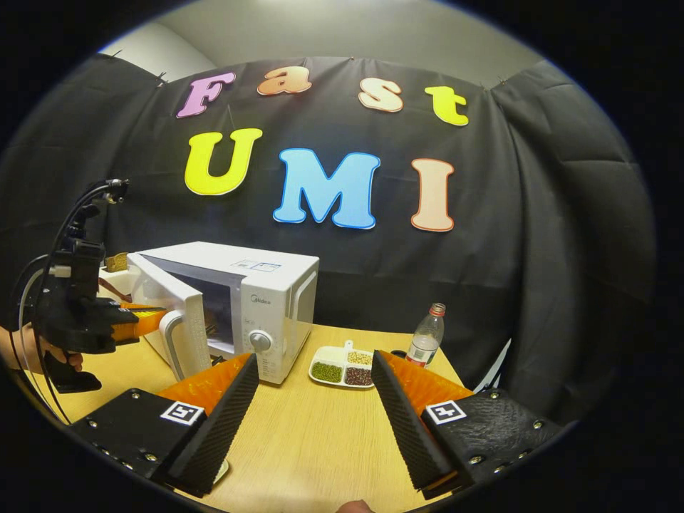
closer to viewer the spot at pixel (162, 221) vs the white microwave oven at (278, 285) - the white microwave oven at (278, 285)
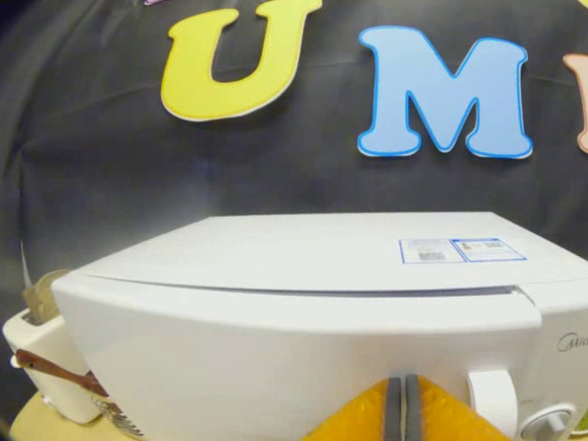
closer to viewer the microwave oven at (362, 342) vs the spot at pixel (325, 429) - the spot at pixel (325, 429)
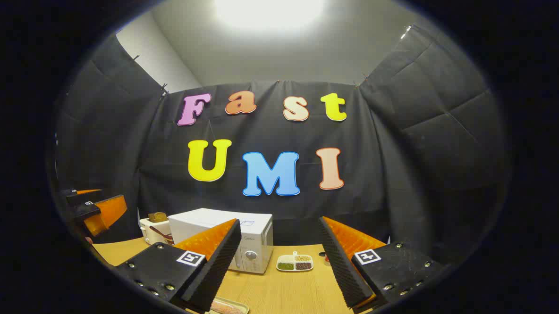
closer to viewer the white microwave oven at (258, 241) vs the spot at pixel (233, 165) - the white microwave oven at (258, 241)
